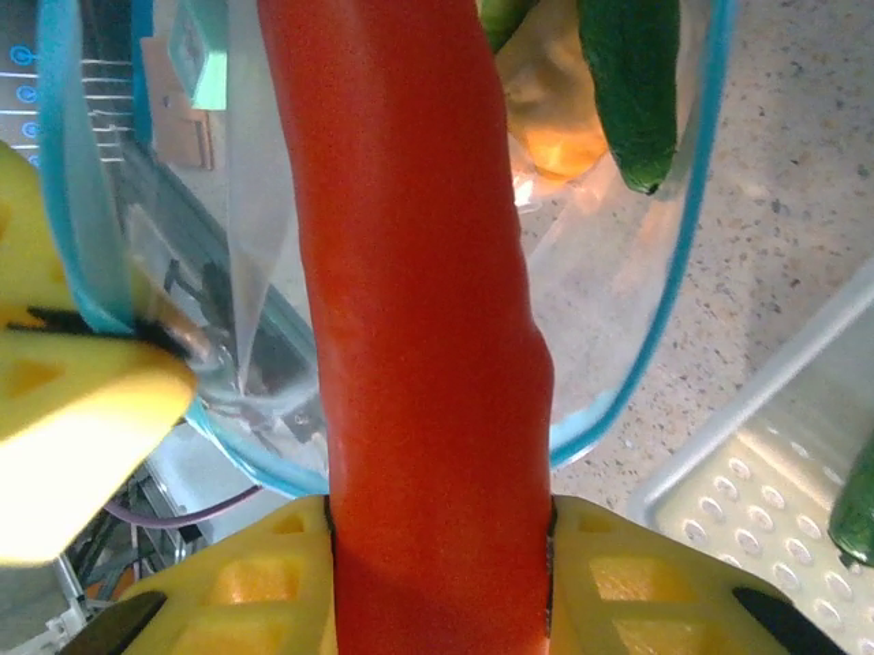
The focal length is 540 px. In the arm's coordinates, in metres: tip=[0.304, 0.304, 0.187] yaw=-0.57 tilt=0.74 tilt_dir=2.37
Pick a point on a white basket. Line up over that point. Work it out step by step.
White basket: pixel (765, 478)
Where the gripper would land: (733, 314)
Error right in the image ≈ 0.023 m
Error up in the image ≈ -0.067 m
Image right, in the arm's axes = (cos(yaw), sin(yaw)) = (cos(-0.57), sin(-0.57)) = (0.842, -0.540)
Image up, in the arm's axes = (-sin(yaw), cos(yaw)) = (0.540, 0.842)
Move = error right × image right + error up × image up = 0.023 × (0.842, -0.540) + (-0.067) × (0.540, 0.842) = (-0.017, -0.069) m
Goal = tip + move = (0.304, 0.304) + (-0.017, -0.069) = (0.287, 0.235) m
Distance to move = √((-0.017)² + (-0.069)²) = 0.071 m
Lined up already (within 0.02 m)? 0.071 ≥ 0.02, so no
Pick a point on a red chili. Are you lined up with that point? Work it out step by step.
Red chili: pixel (410, 273)
Where the gripper would land: (733, 314)
Error right in the image ≈ 0.006 m (as if seen from straight overhead; perspective puts the point's pixel left of the landing spot)
Error up in the image ≈ 0.049 m
Image right, in the arm's axes = (cos(yaw), sin(yaw)) = (cos(-0.57), sin(-0.57)) = (0.842, -0.540)
Image up, in the arm's axes = (-sin(yaw), cos(yaw)) = (0.540, 0.842)
Move = error right × image right + error up × image up = 0.006 × (0.842, -0.540) + 0.049 × (0.540, 0.842) = (0.032, 0.038) m
Goal = tip + move = (0.304, 0.304) + (0.032, 0.038) = (0.336, 0.342) m
Distance to move = √(0.032² + 0.038²) = 0.050 m
Lined up (within 0.02 m)? 0.050 ≥ 0.02, so no
